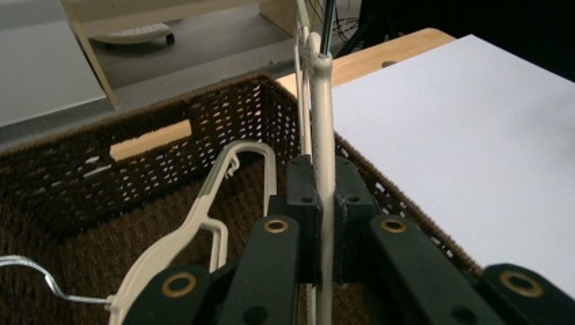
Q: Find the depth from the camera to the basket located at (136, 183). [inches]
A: approximately 12.4 inches
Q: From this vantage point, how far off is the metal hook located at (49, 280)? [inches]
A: approximately 9.6 inches
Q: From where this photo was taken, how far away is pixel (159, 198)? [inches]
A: approximately 13.4 inches
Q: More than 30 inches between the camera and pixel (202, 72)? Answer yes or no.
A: yes
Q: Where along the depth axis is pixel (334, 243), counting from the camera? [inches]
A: approximately 3.4 inches
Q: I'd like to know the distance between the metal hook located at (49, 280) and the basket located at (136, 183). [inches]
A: approximately 4.4 inches
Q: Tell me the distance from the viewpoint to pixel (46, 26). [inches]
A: approximately 39.5 inches
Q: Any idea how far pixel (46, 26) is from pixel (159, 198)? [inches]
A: approximately 42.4 inches
